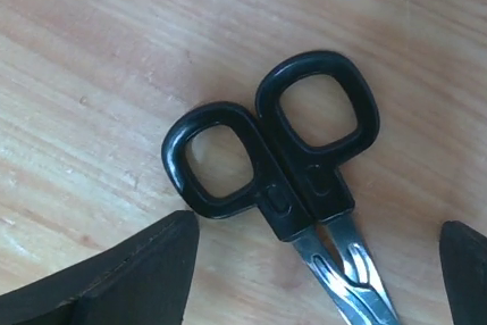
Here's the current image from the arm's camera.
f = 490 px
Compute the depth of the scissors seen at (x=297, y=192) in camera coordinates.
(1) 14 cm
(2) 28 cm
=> 1
